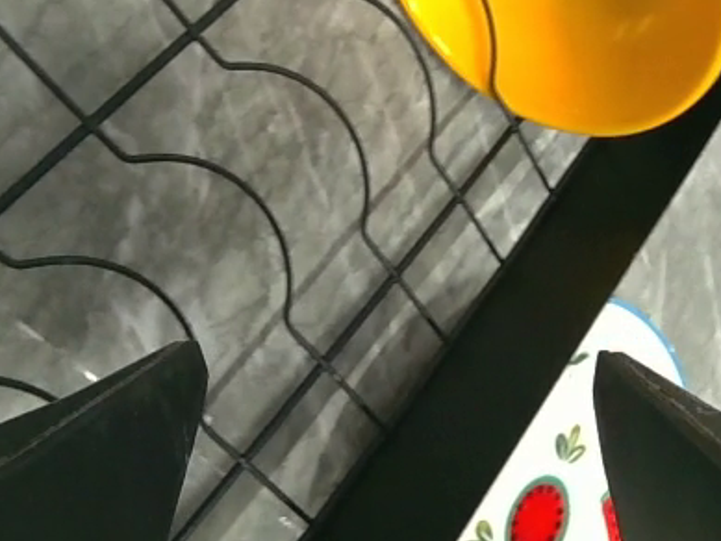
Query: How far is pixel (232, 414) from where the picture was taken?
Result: 228 mm
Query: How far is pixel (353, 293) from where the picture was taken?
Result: 248 mm
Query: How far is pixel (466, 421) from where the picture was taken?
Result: 246 mm
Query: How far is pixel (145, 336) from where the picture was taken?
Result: 211 mm
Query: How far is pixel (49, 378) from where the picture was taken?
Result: 198 mm
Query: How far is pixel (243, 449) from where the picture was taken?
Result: 231 mm
